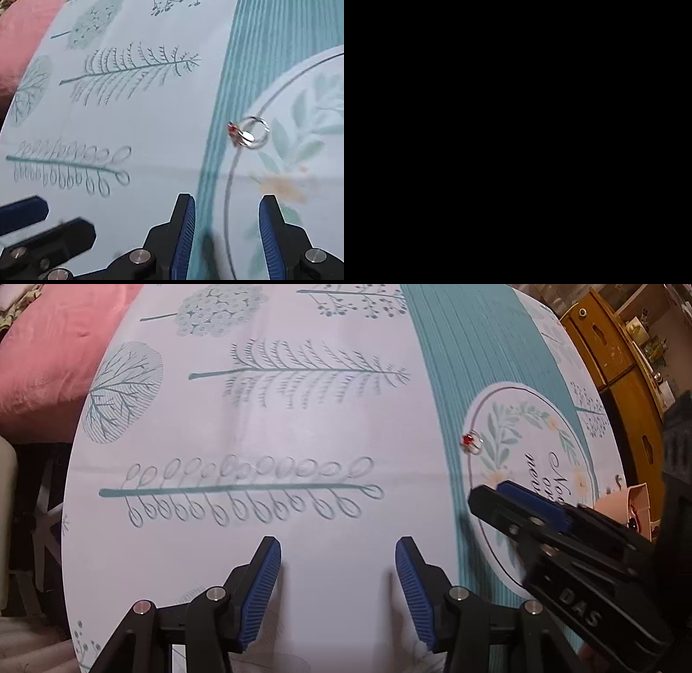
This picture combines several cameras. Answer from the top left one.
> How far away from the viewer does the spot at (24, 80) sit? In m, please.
0.331
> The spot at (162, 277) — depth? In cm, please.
7.5
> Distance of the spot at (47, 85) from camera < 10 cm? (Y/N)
N.
